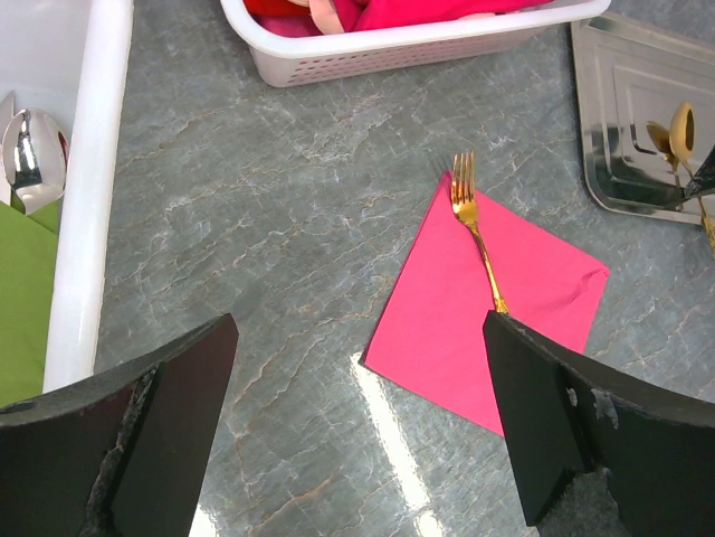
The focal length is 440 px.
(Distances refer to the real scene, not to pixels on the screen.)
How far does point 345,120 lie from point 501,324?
1.013 feet

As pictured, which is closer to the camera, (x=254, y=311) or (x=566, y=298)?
(x=254, y=311)

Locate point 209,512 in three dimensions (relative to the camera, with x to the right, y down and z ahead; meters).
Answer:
(-0.109, 0.171, 0.306)

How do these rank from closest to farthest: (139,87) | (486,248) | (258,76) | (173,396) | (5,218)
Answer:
(173,396) < (5,218) < (139,87) < (258,76) < (486,248)

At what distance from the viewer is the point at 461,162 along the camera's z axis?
425mm

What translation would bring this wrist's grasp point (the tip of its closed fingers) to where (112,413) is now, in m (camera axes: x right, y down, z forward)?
(-0.043, 0.007, -0.072)

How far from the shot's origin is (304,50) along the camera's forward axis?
277mm

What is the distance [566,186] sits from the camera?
1.526ft

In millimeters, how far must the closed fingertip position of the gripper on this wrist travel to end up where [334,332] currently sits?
212

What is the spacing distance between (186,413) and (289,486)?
0.25 m

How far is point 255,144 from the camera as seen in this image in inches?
14.49

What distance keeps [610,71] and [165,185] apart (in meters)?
0.52

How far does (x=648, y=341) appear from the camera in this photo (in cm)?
45.9

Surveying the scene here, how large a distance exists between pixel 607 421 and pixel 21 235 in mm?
340

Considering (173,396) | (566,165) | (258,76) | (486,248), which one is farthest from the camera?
(566,165)

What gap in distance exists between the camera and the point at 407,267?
1.273 ft

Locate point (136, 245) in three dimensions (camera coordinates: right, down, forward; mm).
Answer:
(-169, -18, 325)

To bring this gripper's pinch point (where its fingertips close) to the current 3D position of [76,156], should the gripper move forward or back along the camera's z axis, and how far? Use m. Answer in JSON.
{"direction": "forward", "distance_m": 0.058}

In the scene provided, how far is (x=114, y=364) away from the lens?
306 millimetres

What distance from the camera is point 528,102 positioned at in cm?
47.2

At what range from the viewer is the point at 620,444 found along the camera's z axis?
72 millimetres

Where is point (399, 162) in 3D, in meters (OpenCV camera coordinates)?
(0.033, -0.100, 0.407)

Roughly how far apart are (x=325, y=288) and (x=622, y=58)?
1.558 feet

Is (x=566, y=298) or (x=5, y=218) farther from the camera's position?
(x=566, y=298)

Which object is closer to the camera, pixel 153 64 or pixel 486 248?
pixel 153 64

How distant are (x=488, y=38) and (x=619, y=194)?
0.23 meters

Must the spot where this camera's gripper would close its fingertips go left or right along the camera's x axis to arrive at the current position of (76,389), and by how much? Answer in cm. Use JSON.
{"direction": "left", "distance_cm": 5.4}
